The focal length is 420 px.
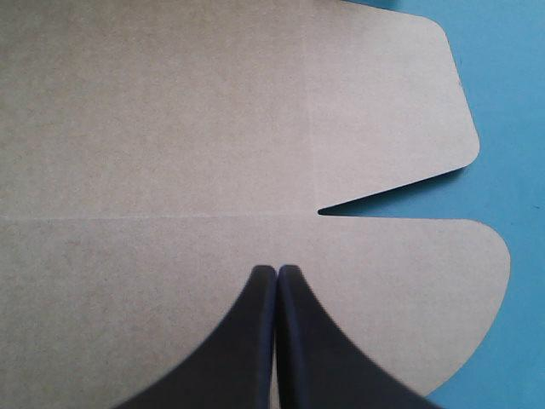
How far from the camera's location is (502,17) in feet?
0.98

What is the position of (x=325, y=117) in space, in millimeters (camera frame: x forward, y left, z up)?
(251, -32, 40)

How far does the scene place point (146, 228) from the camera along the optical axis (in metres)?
0.21

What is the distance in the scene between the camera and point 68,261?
198 millimetres

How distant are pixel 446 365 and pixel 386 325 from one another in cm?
3.3

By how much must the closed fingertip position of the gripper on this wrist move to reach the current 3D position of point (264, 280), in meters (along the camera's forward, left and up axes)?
(-0.016, 0.003, 0.008)

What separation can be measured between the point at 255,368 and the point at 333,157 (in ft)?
0.59

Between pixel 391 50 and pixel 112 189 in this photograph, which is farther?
pixel 391 50

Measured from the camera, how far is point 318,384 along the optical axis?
0.07m

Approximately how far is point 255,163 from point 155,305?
9.0cm

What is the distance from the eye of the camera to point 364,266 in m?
0.22

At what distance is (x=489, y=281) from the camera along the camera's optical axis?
220mm

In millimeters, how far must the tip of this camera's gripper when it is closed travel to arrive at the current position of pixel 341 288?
97

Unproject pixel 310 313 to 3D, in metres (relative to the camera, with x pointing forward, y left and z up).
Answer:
(0.091, -0.008, -0.028)

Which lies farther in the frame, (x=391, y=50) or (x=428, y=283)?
(x=391, y=50)

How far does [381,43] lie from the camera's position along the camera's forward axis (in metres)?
0.28

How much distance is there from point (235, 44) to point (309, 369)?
230mm

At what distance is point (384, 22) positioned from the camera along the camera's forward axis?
287 mm

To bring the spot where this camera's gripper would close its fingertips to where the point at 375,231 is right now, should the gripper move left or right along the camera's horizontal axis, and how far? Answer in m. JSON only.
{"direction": "right", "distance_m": 0.055}

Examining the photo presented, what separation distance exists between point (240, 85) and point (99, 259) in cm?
12.5

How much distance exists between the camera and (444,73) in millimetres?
275

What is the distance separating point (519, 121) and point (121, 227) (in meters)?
0.24

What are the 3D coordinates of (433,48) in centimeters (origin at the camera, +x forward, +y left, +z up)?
(28.2, -10.8, 9.0)

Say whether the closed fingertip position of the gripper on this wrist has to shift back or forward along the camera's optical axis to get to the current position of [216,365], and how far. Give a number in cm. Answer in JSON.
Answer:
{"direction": "back", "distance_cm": 5.1}
